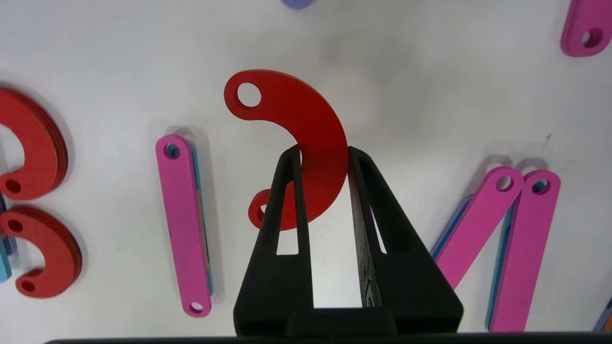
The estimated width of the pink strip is two centimetres.
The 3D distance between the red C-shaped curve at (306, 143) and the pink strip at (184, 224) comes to eleven centimetres.
